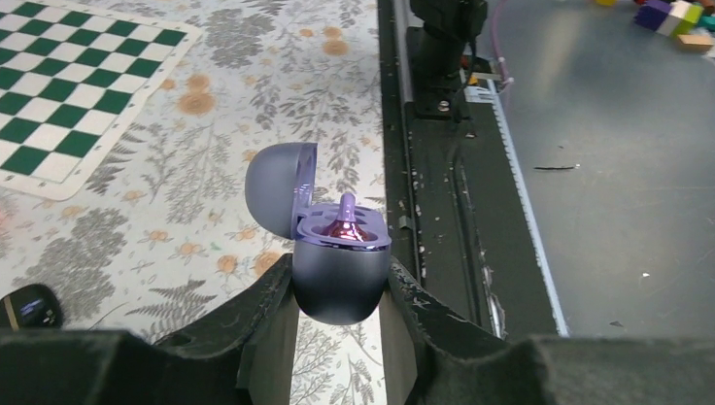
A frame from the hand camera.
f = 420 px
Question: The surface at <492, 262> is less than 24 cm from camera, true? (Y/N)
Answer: N

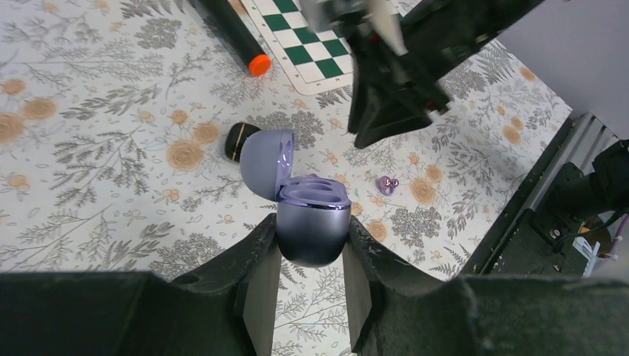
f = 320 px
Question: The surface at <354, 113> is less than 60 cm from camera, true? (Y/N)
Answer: Y

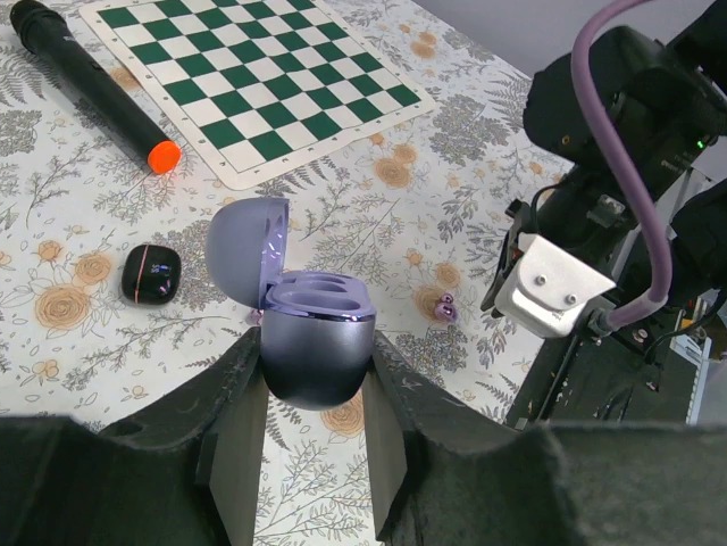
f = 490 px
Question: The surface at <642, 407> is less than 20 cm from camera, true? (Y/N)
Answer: N

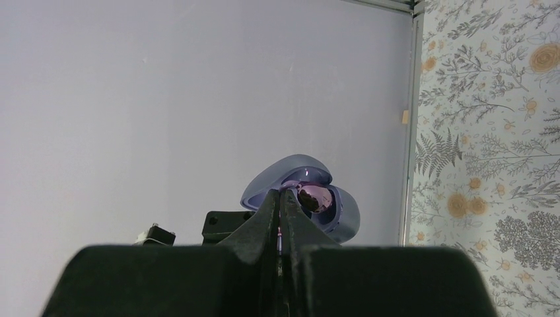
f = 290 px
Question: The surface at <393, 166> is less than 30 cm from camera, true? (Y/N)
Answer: N

